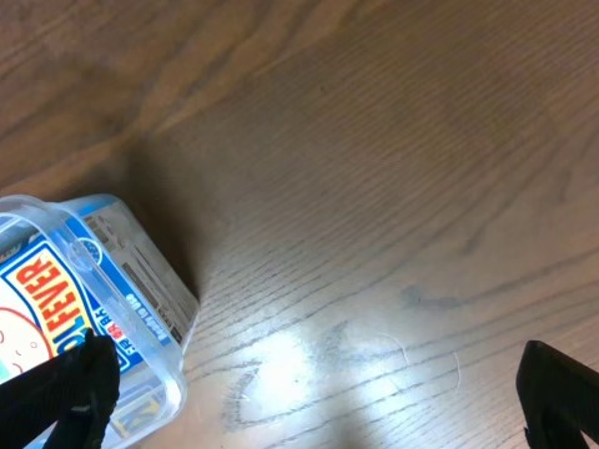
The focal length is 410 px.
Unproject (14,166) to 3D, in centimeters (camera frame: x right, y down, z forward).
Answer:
(-18.9, -3.9, 27.4)

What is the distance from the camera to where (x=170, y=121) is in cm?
26.8

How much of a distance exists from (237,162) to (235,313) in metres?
0.111

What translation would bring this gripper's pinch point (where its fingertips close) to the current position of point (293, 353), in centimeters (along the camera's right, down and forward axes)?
(-0.8, 6.4, 21.4)

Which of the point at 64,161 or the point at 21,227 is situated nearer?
the point at 21,227

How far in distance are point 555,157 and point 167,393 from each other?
0.942 ft

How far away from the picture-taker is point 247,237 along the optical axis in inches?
11.32

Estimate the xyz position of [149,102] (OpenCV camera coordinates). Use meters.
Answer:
(-0.097, -0.079, 0.265)

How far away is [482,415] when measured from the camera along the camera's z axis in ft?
1.064

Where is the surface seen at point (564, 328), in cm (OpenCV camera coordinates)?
(20.8, 8.2, 30.6)

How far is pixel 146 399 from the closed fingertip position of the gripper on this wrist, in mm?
177

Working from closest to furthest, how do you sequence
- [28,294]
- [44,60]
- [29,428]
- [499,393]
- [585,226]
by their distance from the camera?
[29,428] < [28,294] < [44,60] < [585,226] < [499,393]

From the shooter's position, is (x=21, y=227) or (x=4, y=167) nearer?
(x=21, y=227)

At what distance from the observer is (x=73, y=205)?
231 millimetres

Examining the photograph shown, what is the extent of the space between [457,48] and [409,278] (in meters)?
0.161

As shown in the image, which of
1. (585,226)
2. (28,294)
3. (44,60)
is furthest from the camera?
(585,226)

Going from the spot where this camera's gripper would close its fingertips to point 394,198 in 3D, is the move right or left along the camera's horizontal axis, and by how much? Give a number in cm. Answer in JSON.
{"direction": "right", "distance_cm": 6.3}

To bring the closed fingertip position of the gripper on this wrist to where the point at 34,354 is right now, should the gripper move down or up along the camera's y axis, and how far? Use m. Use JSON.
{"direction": "down", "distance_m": 0.041}

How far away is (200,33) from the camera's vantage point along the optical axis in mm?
256

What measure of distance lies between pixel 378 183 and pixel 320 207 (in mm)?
44

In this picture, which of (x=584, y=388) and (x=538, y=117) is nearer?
(x=584, y=388)

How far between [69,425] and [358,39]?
250mm

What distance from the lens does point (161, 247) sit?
0.288 m

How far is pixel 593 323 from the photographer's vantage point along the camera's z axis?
30.6 centimetres

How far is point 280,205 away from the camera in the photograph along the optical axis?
0.925 feet

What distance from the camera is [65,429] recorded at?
0.084 meters

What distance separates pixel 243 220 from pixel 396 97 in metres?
0.132
